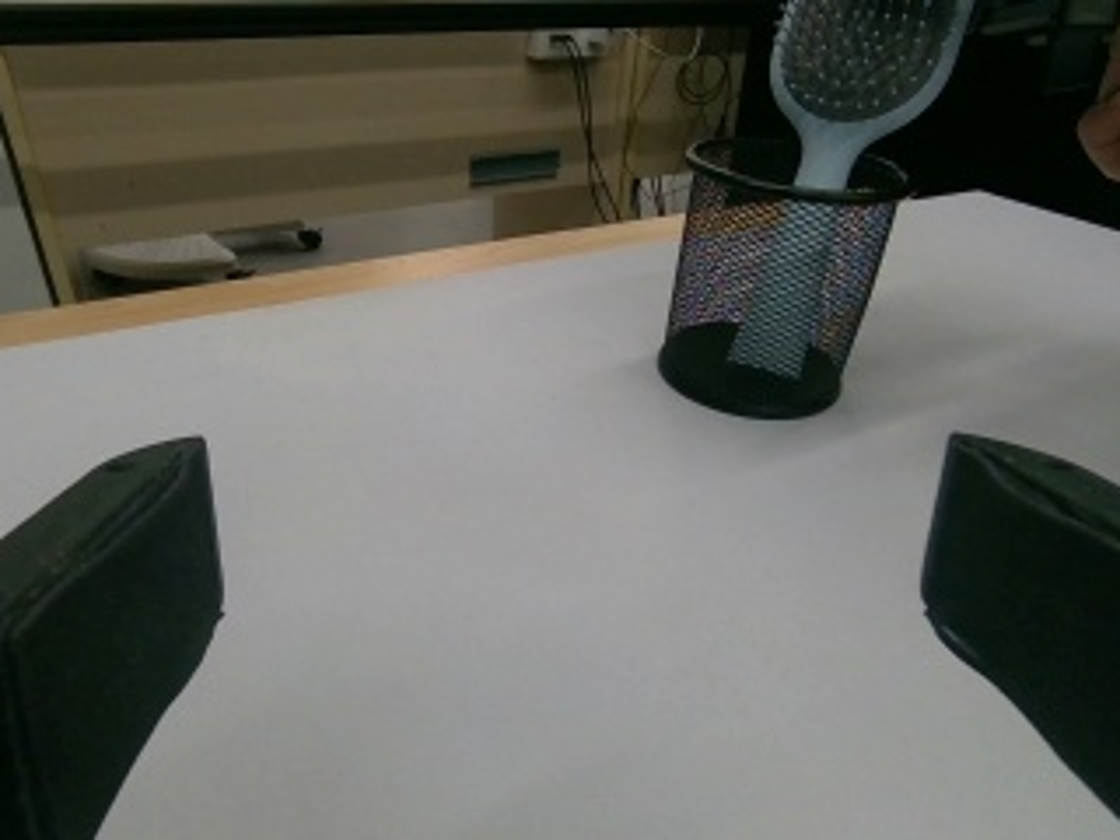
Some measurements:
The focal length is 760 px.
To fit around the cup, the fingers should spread 76 millimetres.
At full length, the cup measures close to 120 millimetres.
